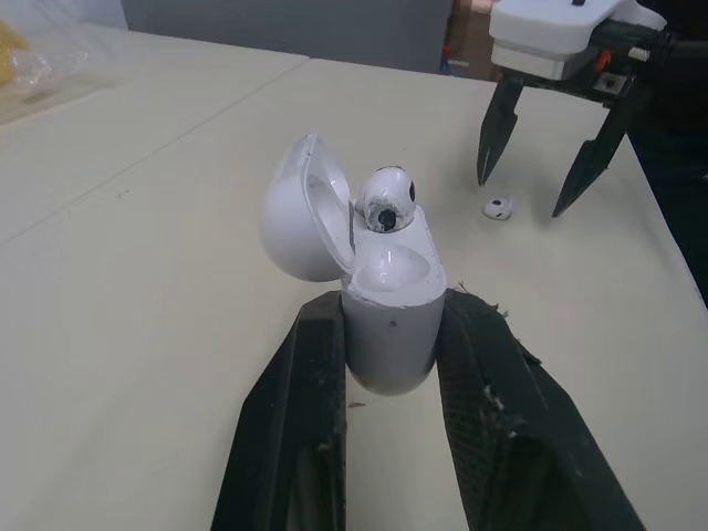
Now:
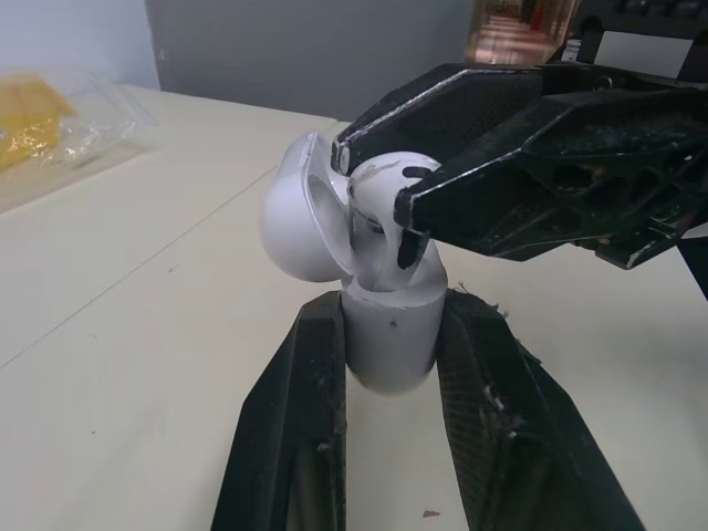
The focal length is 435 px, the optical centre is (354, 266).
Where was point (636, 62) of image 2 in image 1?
out of view
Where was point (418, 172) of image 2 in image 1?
on the gripper
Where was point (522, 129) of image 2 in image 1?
on the gripper
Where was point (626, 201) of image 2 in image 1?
on the gripper
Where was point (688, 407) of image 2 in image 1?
out of view
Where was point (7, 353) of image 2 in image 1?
out of view
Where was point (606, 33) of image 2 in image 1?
out of view
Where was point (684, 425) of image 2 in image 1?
out of view
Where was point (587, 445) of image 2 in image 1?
on the gripper
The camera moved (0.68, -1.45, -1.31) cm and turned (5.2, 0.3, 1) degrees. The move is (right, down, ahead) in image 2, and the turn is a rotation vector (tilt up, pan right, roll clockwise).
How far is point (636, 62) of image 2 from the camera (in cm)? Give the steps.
Same point in image 1: out of view, so can't triangulate
Depth by eye ≈ 10.0 cm
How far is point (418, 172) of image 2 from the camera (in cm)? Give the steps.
Same point in image 1: it moves with the camera, so can't triangulate
Depth by eye ≈ 7.0 cm
